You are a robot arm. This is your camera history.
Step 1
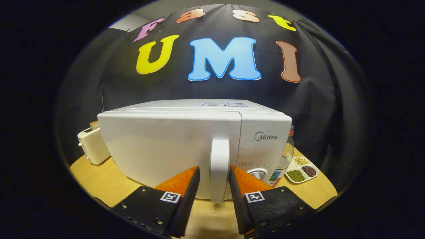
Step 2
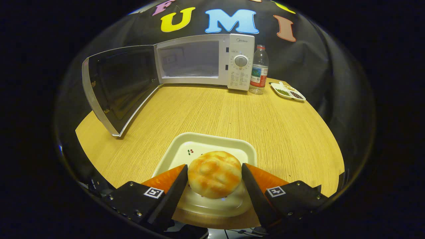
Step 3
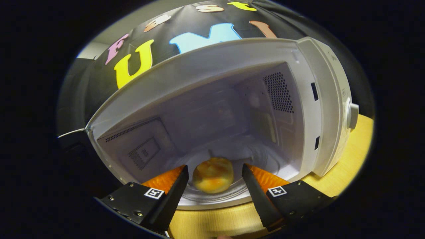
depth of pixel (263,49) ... 7 cm.
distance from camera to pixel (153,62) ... 38 cm.
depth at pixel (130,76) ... 39 cm.
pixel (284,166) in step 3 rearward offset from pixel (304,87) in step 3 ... 7 cm.
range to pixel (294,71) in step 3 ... 7 cm.
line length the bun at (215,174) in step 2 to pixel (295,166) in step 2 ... 17 cm.
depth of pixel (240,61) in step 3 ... 7 cm.
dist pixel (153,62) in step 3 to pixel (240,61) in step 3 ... 53 cm.
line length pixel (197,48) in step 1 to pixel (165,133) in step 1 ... 54 cm.
